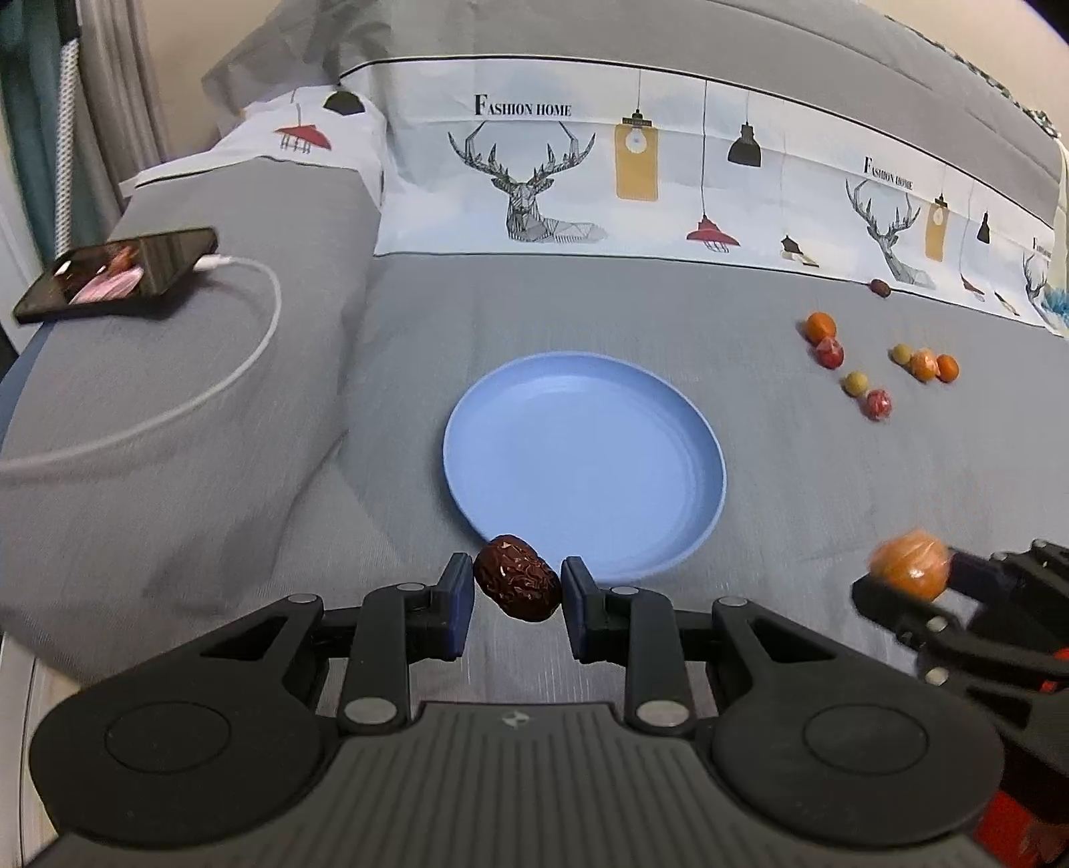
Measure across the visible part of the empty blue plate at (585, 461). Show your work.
Actual size ~ 19.9 cm
Opposite edges: (453, 409), (719, 516)
Apparent size = sqrt((719 - 453)**2 + (516 - 409)**2) = 287 px
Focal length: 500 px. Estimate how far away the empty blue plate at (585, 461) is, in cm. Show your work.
Distance from the camera = focal length * actual size / apparent size = 500 * 19.9 / 287 = 34.7 cm
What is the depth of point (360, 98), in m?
0.497
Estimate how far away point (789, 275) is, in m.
0.557
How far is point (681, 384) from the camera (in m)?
0.421
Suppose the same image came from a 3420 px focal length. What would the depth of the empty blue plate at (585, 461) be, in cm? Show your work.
Distance from the camera = focal length * actual size / apparent size = 3420 * 19.9 / 287 = 237.1 cm
